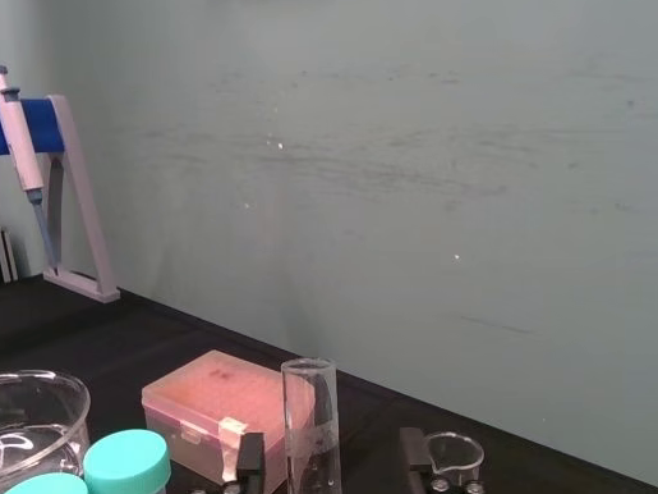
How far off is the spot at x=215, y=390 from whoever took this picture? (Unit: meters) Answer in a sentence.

The camera sees the spot at x=215, y=390 at a depth of 0.378 m.

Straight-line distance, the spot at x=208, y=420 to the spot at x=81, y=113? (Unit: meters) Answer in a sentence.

From the spot at x=208, y=420 to the spot at x=81, y=113 it is 1.081 m.

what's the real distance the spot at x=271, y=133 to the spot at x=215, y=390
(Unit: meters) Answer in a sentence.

The distance separating the spot at x=271, y=133 and the spot at x=215, y=390 is roughly 0.574 m.

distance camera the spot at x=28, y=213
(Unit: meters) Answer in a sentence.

The depth of the spot at x=28, y=213 is 1.476 m.

